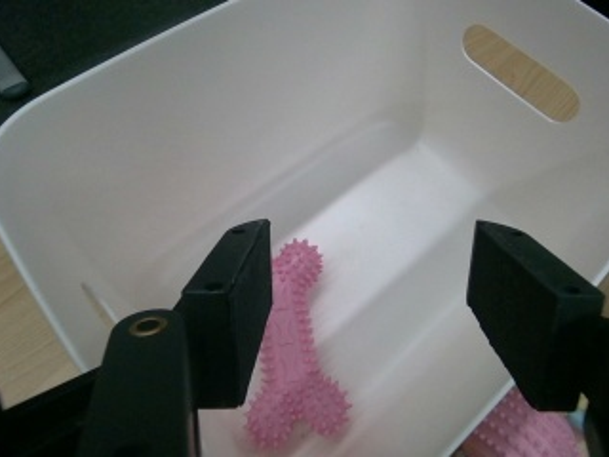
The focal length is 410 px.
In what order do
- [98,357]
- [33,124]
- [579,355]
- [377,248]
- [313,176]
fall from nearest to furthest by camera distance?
[579,355] < [98,357] < [33,124] < [377,248] < [313,176]

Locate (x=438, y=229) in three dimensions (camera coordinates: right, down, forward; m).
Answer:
(0.098, 0.001, 0.295)

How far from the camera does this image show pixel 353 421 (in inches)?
9.34

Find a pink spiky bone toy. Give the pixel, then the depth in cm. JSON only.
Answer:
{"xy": [295, 381], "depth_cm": 22.5}

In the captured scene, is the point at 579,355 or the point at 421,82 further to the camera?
the point at 421,82

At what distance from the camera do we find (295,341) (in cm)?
23.4

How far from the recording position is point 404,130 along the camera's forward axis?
32.7 centimetres

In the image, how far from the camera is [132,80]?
0.177 meters

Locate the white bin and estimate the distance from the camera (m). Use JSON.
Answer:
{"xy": [50, 143], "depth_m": 0.166}

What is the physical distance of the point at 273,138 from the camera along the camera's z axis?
273mm

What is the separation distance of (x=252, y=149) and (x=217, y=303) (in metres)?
0.205

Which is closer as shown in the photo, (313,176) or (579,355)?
(579,355)

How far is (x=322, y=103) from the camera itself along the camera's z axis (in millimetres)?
282

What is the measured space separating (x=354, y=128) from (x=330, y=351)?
0.558ft

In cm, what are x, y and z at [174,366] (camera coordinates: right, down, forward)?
(-1.8, 2.0, 6.0)

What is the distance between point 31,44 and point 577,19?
1.480 m

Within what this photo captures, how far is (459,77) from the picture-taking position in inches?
10.65

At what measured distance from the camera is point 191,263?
0.277 metres

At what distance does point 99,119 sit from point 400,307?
0.658 ft
